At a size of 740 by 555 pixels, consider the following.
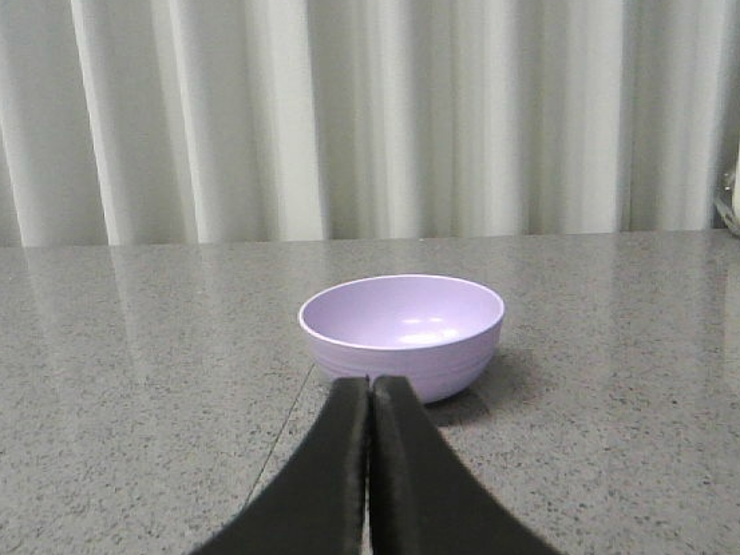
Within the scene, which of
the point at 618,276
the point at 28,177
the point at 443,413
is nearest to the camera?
the point at 443,413

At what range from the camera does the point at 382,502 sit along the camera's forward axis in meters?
0.090

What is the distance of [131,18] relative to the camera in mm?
823

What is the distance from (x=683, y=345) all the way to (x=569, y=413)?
13.8 centimetres

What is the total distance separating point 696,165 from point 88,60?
73.8cm

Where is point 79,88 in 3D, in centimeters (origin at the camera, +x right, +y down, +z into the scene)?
(-37.6, -24.5, 86.3)

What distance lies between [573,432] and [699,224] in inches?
20.40

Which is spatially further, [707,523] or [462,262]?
[462,262]

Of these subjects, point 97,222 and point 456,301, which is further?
point 97,222

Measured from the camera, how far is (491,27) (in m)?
0.746

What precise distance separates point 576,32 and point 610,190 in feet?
0.613

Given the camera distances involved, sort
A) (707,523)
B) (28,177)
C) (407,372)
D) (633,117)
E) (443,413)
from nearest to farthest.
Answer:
(707,523) → (407,372) → (443,413) → (633,117) → (28,177)

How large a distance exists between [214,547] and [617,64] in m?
0.782

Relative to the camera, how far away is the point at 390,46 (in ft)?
2.518

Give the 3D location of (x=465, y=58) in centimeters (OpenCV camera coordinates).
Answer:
(11.2, -26.0, 78.1)

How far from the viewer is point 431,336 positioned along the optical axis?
1.557ft

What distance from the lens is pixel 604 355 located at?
47.4 centimetres

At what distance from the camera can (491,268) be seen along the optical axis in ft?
2.255

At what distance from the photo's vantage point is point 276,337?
0.541m

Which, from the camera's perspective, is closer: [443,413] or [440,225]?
[443,413]

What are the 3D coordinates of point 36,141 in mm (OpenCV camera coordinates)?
(-436, -179, 873)

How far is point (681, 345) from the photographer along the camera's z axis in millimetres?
483

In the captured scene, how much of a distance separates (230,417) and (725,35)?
25.98 inches
